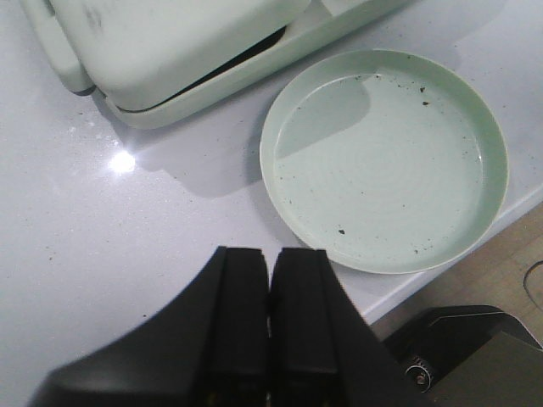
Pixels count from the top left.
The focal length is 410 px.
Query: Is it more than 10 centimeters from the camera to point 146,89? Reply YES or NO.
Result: YES
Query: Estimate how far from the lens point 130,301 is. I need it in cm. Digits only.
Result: 30.1
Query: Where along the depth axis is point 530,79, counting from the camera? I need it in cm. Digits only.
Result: 35.0
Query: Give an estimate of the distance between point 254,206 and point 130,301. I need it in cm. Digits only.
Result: 11.4
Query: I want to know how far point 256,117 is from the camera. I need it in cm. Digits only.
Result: 35.0
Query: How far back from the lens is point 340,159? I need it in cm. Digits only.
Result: 32.9
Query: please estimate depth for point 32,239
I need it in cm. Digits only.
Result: 31.8
